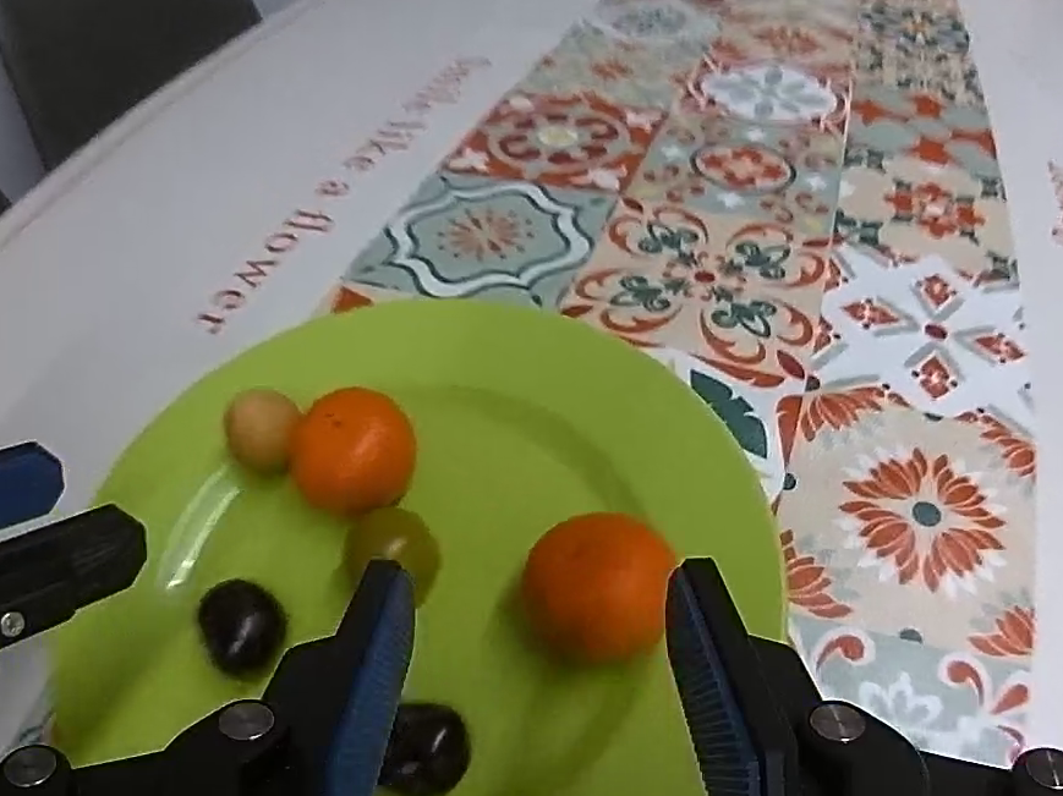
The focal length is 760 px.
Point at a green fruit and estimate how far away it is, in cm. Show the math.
Pixel: (395, 534)
Edge pixels: (347, 537), (439, 564)
Span in the image = √((439 − 347)² + (564 − 537)²) = 96 px
Actual span ≈ 2.7 cm
Distance = focal length × actual span / span in the image = 760 × 2.7 / 96 = 21.4 cm
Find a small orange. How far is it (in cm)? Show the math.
Pixel: (355, 446)
Edge pixels: (352, 388), (352, 514)
Span in the image = 514 − 388 = 126 px
Actual span ≈ 3.7 cm
Distance = focal length × actual span / span in the image = 760 × 3.7 / 126 = 22.3 cm
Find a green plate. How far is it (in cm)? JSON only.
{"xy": [538, 418], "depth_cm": 24.3}
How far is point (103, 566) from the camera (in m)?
0.128
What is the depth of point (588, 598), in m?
0.175
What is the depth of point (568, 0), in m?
0.542
